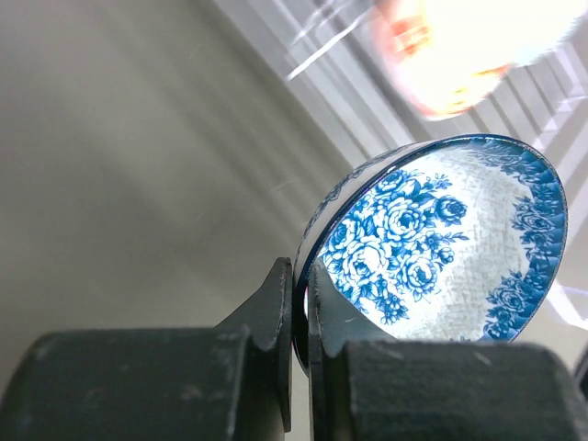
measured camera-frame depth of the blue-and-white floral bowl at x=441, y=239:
0.170 m
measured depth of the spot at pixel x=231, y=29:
0.251 m
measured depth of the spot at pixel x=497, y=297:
0.170 m
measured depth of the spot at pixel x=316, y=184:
0.269 m
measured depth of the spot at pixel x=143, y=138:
0.225 m
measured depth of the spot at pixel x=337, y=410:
0.038 m
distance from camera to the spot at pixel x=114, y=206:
0.216 m
